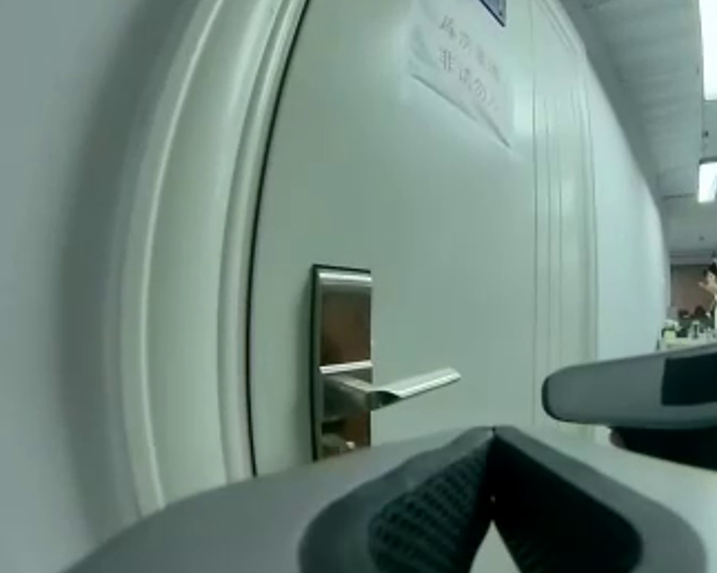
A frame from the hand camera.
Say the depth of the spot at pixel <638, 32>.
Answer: About 42.6 in
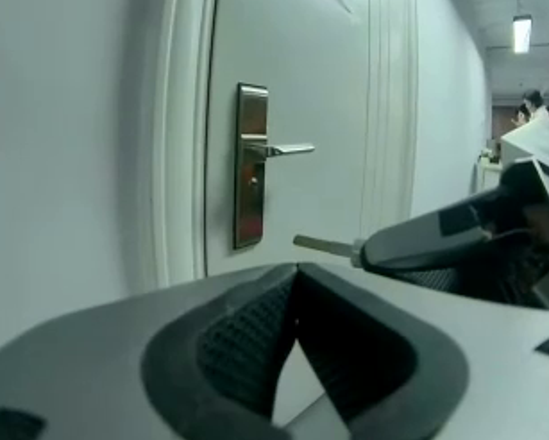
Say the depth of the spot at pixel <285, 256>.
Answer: About 27.1 in
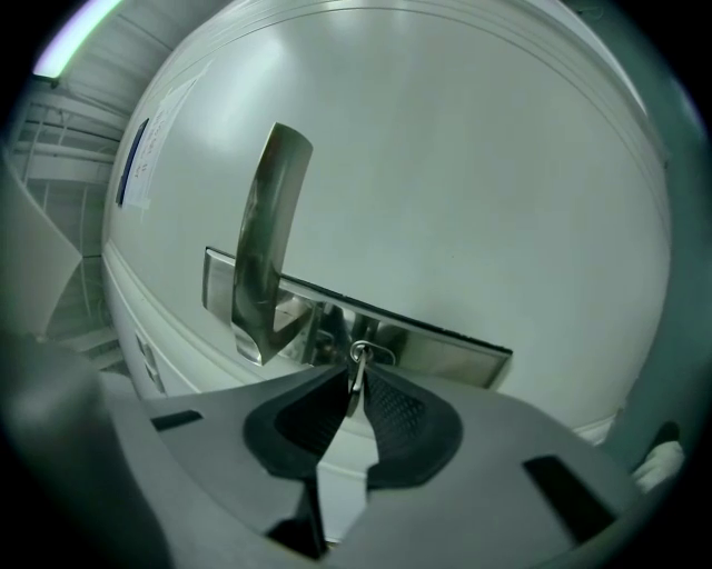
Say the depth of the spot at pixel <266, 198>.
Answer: About 2.6 in
